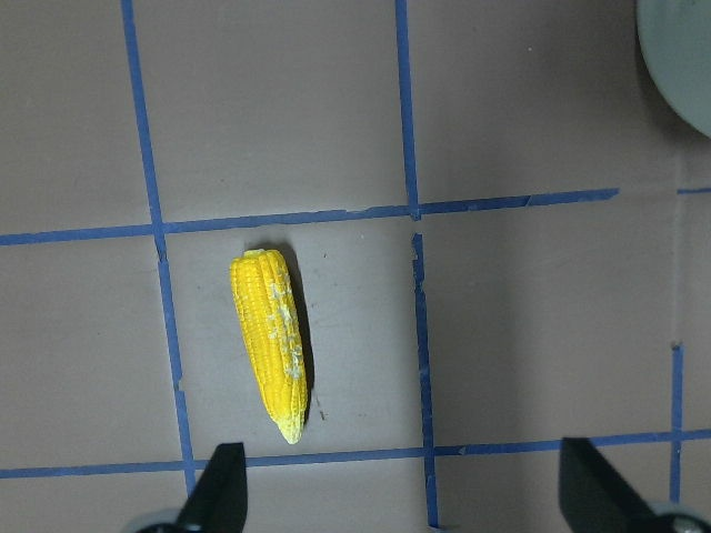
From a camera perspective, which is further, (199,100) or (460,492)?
(460,492)

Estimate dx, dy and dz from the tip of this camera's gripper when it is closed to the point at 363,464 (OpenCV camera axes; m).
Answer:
(-0.008, 0.140, 0.350)

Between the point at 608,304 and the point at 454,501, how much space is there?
0.802ft

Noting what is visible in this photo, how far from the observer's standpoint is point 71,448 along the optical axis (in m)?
0.517

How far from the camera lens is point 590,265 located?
1.551 feet

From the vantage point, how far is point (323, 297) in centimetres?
48.5

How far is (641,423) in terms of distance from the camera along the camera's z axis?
49.5 cm

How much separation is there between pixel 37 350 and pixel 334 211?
1.059 feet

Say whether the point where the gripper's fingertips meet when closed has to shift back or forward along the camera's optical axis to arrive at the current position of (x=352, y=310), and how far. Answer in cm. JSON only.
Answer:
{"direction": "forward", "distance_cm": 32.6}

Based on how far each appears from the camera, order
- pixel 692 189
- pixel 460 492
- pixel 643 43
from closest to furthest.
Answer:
pixel 643 43 < pixel 692 189 < pixel 460 492

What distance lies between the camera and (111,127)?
1.526 ft

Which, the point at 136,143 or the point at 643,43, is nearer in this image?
the point at 643,43

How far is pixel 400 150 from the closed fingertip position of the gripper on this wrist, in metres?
0.343

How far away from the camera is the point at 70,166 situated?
47.1 cm

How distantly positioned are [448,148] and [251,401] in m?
0.305

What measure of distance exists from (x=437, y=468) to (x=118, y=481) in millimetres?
323

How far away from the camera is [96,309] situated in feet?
1.617

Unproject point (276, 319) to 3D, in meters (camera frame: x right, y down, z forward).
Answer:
(-0.073, 0.046, 0.443)

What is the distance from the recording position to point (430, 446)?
506 millimetres

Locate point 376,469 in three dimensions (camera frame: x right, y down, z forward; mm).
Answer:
(16, 203, 511)

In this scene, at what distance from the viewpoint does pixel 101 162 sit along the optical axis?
470mm

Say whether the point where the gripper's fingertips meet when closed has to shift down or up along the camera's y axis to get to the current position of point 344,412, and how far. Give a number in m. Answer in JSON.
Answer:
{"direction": "down", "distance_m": 0.086}

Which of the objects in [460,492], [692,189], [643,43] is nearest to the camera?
[643,43]

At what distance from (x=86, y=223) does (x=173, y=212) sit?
0.084 metres

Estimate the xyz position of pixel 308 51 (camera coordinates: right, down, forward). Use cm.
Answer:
(-4.6, -18.8, 45.0)

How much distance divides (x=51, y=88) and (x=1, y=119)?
5.6 centimetres
